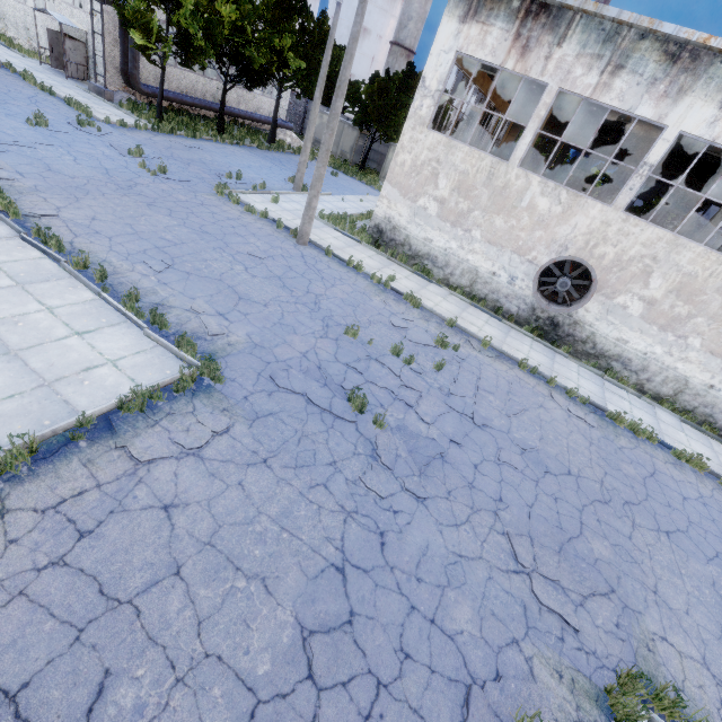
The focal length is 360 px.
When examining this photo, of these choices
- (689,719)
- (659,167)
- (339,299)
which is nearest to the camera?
(689,719)

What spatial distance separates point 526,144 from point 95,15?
93.4 ft

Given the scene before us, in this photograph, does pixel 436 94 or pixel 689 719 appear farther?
pixel 436 94

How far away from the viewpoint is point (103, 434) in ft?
18.3

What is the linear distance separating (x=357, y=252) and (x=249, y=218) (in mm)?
4802

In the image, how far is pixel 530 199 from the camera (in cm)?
1417

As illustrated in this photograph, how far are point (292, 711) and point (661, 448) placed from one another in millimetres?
12878

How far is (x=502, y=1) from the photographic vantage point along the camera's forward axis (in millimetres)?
12516

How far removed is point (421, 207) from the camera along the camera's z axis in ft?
53.5

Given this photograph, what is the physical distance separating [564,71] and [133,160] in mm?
17452

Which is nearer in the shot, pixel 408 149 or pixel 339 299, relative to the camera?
pixel 339 299

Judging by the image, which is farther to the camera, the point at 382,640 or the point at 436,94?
the point at 436,94

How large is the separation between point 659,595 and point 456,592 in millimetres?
4465

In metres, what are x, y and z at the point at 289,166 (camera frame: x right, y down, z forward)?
(-5.27, -14.31, 26.55)

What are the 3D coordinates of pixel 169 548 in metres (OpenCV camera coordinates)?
(-2.48, 2.44, 4.68)

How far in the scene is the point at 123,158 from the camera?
15758 millimetres

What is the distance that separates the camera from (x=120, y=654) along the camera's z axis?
377 cm

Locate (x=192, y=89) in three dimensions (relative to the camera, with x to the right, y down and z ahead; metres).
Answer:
(-13.73, -22.09, 29.39)

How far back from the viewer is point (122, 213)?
38.1 ft

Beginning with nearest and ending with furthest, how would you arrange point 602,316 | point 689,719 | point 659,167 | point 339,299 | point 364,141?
point 689,719
point 339,299
point 602,316
point 659,167
point 364,141

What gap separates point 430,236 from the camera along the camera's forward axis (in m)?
16.6

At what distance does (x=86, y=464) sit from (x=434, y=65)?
17.2 metres

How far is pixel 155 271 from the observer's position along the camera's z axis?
31.7 feet
